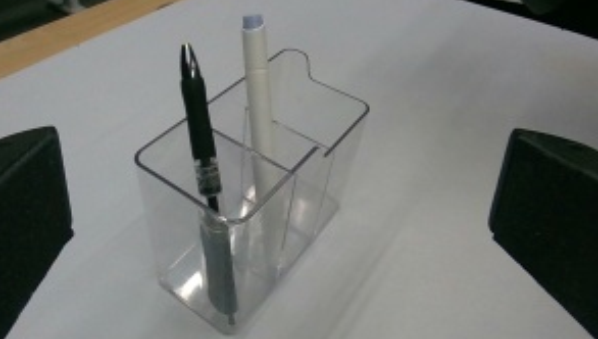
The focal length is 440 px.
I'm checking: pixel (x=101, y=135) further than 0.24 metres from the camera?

Yes

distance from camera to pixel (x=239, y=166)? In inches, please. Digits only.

8.7

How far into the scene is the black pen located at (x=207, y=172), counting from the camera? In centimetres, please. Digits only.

21.3

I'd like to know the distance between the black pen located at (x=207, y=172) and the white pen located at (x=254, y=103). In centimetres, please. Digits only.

5.2

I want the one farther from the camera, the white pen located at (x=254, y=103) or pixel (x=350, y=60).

pixel (x=350, y=60)

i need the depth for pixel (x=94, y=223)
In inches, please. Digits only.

11.1

